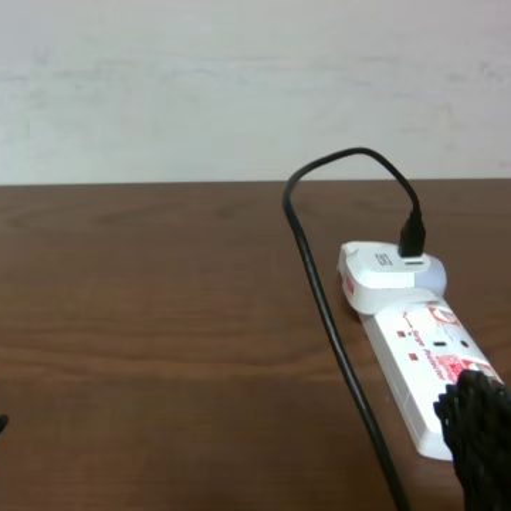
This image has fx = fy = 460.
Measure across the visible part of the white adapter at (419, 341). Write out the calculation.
True size ≈ 6.3 cm
Endpoints: (380, 360), (458, 323)
Size in the image = sqrt((458 - 380)^2 + (360 - 323)^2) = 86 px
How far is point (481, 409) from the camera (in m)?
0.080
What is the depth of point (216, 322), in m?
0.371
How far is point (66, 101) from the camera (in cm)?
55.6
